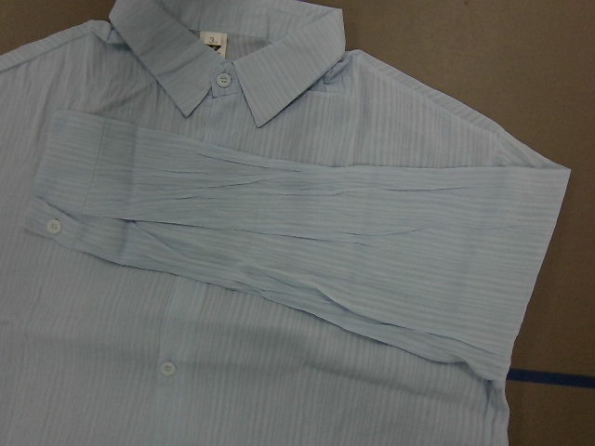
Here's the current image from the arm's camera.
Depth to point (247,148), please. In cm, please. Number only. 38.0
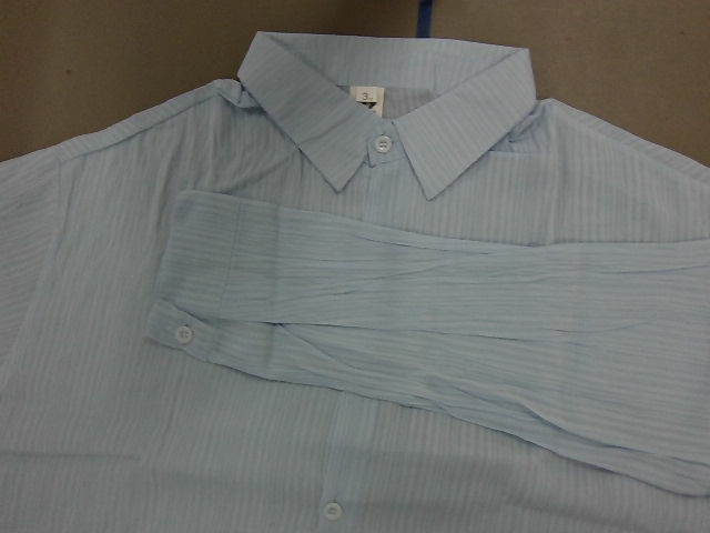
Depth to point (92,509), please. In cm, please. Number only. 35.8
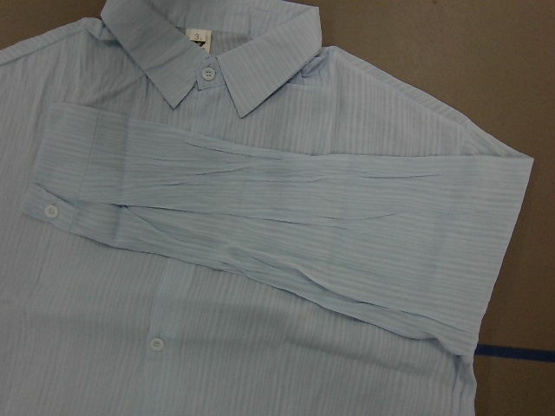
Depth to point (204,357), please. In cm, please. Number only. 35.8
